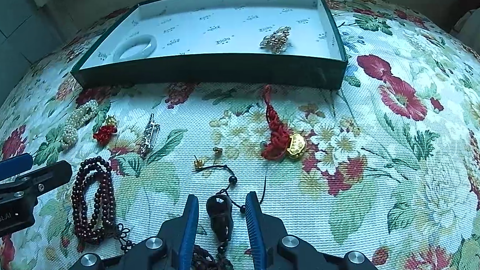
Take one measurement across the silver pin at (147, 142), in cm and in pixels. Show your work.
Actual size ≈ 3.4 cm
Edges: (143, 158), (154, 121)
Size in the image = √((154 - 143)² + (158 - 121)²) = 39 px
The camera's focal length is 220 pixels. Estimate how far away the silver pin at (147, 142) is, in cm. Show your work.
Depth = focal length · actual size / size in the image = 220 · 3.4 / 39 = 19.2 cm
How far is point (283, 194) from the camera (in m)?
0.143
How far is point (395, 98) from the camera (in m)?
0.167
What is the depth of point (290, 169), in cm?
15.2
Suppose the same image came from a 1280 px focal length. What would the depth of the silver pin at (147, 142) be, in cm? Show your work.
Depth = focal length · actual size / size in the image = 1280 · 3.4 / 39 = 111.6 cm
